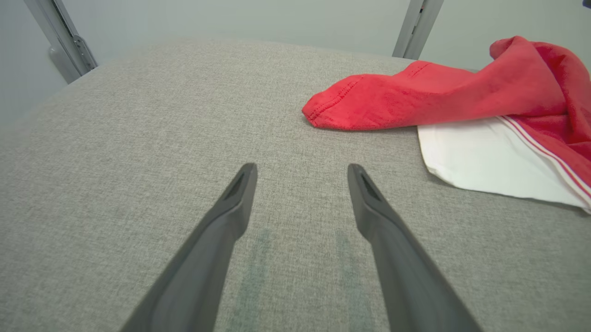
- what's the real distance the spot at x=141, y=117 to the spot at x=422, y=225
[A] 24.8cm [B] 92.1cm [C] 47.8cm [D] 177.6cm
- [A]
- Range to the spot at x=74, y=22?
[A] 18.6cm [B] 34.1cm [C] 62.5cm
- [C]
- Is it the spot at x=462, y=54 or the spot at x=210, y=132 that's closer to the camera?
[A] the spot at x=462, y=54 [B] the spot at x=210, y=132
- [B]
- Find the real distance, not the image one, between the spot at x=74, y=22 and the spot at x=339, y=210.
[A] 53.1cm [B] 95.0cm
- [B]
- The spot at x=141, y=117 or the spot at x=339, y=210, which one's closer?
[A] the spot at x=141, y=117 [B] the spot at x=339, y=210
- [B]
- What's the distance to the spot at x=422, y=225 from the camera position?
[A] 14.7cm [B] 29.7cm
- [A]
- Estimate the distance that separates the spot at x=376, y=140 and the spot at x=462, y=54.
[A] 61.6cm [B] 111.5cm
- [A]
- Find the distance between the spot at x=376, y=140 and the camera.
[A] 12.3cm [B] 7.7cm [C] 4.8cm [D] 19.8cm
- [D]
